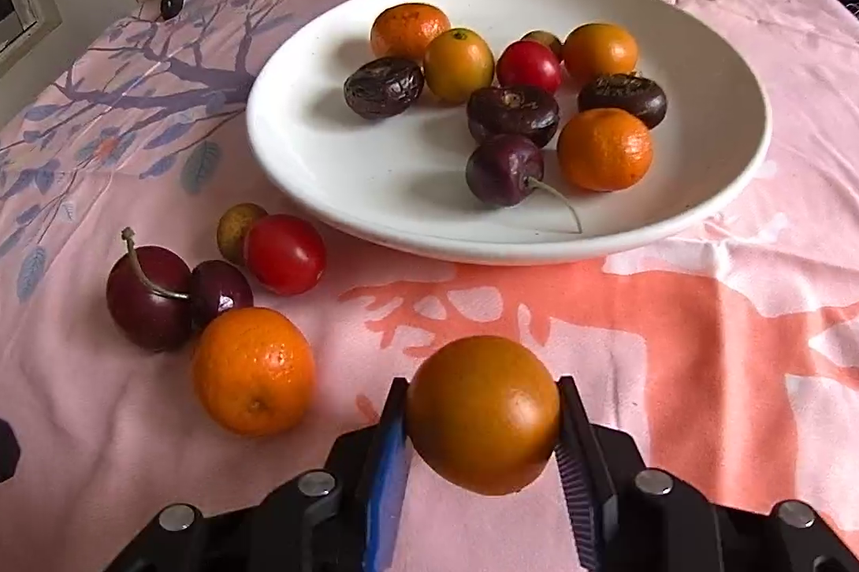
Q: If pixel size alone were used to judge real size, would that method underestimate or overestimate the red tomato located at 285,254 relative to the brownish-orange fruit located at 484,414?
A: underestimate
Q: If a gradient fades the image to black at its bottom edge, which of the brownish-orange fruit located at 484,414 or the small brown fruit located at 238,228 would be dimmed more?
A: the brownish-orange fruit
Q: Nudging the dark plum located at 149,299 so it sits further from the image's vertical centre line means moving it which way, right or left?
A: left
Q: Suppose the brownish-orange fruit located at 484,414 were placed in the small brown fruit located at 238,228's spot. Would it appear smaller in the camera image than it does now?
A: yes
